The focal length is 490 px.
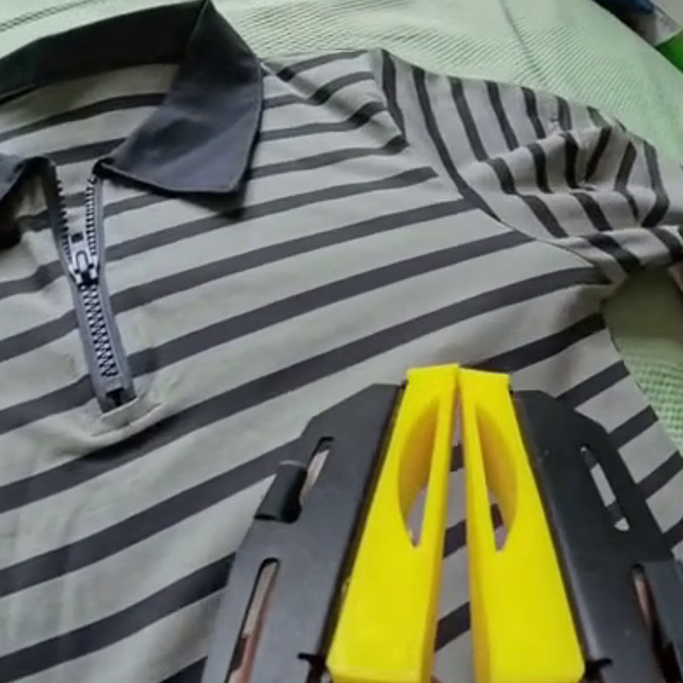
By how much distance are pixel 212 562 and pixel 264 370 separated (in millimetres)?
102

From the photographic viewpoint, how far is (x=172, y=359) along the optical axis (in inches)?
10.29

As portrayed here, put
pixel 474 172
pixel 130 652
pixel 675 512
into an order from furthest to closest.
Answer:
1. pixel 474 172
2. pixel 675 512
3. pixel 130 652

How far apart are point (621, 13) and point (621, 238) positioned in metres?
0.997

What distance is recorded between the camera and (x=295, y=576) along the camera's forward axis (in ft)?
0.241

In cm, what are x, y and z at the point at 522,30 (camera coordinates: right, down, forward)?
(23.3, -46.1, 60.0)

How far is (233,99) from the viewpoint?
363 mm

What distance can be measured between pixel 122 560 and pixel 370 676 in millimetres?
198

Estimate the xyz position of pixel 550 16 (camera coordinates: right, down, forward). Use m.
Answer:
(0.314, -0.564, 0.677)

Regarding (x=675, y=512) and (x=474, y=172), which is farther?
(x=474, y=172)

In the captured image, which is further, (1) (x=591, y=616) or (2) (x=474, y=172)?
(2) (x=474, y=172)

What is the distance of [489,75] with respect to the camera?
48.5 centimetres

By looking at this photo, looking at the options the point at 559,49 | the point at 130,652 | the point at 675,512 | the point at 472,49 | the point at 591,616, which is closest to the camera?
the point at 591,616

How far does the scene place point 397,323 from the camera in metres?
0.285

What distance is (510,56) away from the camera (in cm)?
53.1

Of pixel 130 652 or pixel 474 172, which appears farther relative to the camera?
pixel 474 172

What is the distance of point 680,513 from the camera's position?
0.249m

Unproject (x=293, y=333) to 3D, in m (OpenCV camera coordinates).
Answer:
(-0.027, -0.005, 0.276)

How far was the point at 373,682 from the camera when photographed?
57mm

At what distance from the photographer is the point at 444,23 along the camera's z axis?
1.783 feet

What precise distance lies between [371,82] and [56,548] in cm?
38.6

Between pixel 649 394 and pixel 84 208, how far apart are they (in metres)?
0.415

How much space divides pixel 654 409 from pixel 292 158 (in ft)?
1.067
